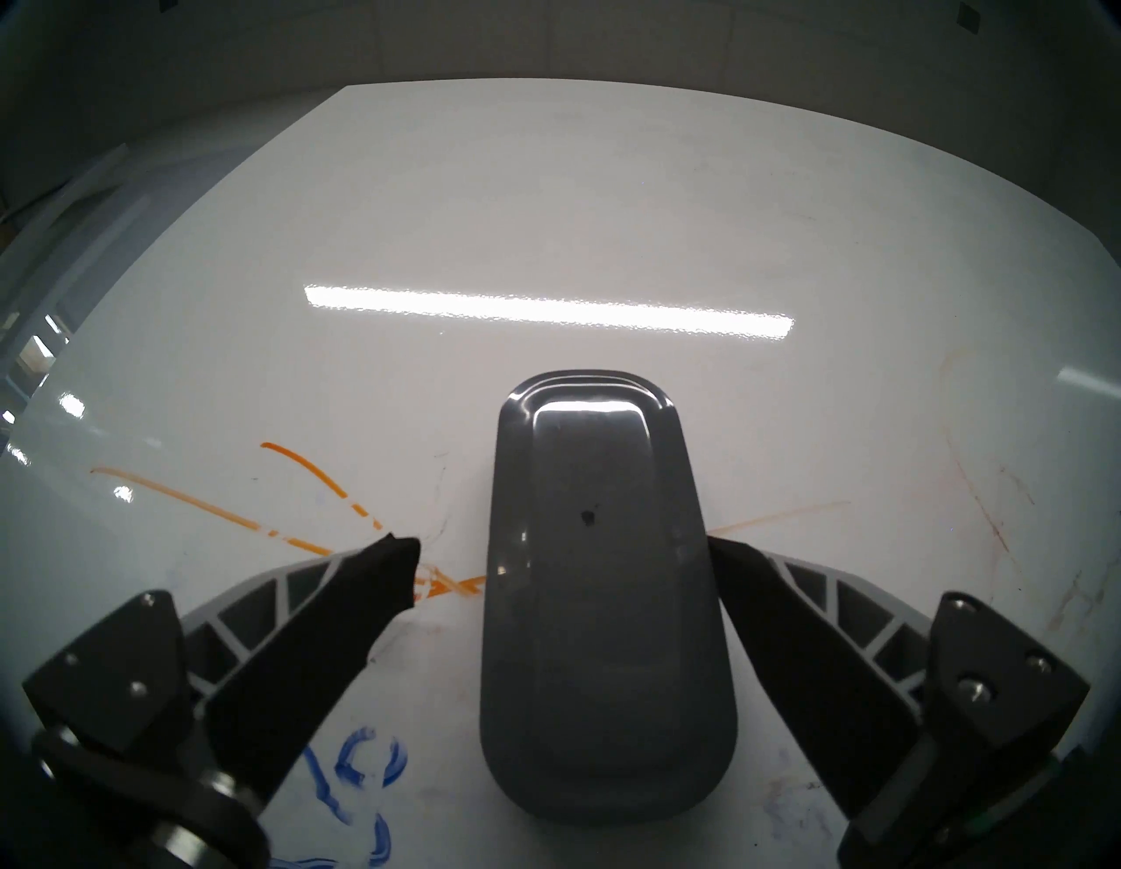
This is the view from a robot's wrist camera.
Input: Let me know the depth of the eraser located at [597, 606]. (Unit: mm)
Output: around 94 millimeters
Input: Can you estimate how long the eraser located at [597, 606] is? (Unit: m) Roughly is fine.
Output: around 0.11 meters
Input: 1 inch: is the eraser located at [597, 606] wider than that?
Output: yep
